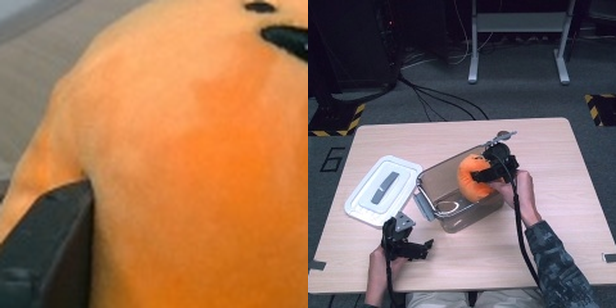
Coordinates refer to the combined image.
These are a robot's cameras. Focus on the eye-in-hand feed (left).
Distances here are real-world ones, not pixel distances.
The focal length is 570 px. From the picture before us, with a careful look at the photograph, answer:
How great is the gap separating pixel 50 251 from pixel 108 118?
0.029 metres

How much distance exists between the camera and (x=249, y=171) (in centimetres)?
8.6

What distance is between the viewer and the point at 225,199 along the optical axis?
0.086 meters

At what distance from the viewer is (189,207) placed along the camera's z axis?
8.7 cm

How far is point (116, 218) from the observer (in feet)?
0.300

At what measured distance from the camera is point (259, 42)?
96 mm

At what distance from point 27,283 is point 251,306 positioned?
0.034 meters

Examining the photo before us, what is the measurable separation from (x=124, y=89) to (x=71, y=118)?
0.043 ft

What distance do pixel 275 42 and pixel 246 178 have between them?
0.99 inches

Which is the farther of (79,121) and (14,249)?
(79,121)

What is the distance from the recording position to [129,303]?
3.45 inches

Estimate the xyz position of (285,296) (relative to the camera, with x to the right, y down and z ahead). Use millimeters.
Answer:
(20, 21, 83)

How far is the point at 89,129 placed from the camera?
0.099 meters

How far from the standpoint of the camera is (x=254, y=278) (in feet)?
0.274

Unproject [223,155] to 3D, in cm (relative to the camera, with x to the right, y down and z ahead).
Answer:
(1.1, 0.0, 8.7)
